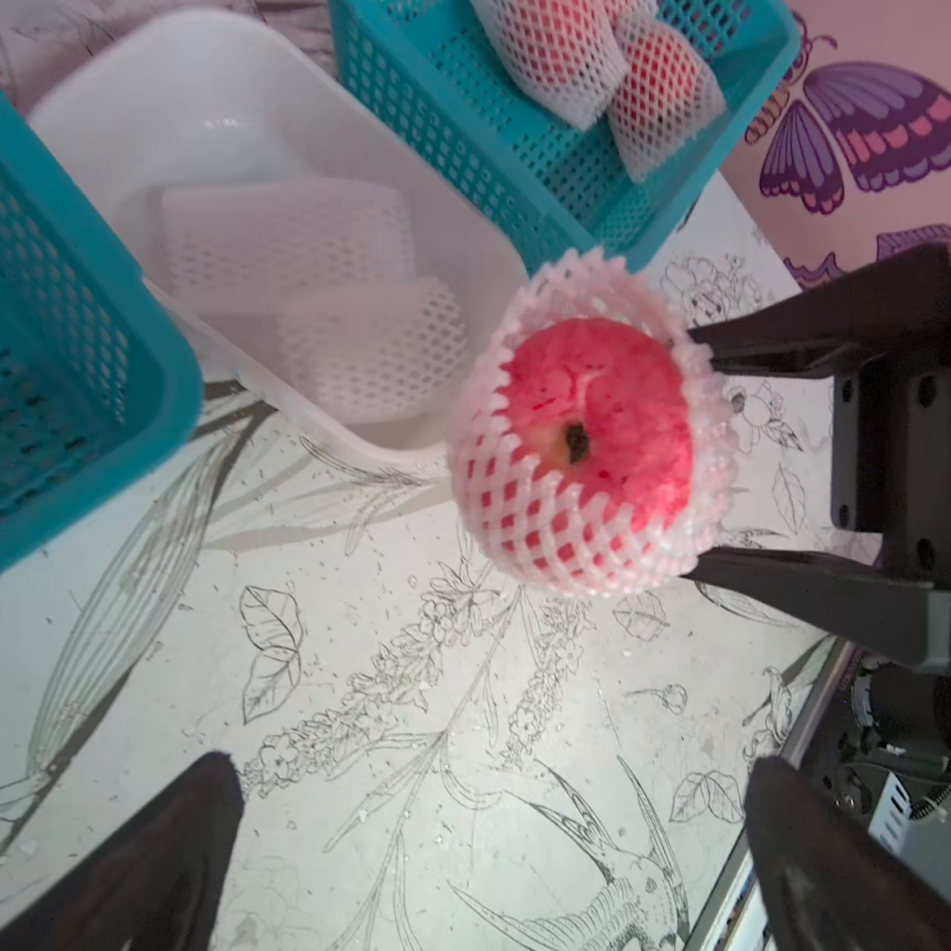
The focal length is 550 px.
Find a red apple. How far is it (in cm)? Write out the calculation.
Location: (595, 400)
Opposite edges: (578, 318), (616, 510)
Size in the image = sqrt((616 - 578)**2 + (510 - 318)**2) = 196 px
Real size ~ 4.8 cm
Depth = focal length * real size / size in the image = 550 * 4.8 / 196 = 13.5 cm
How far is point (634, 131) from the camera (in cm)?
45.0
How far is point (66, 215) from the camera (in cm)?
20.8
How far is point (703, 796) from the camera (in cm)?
38.4
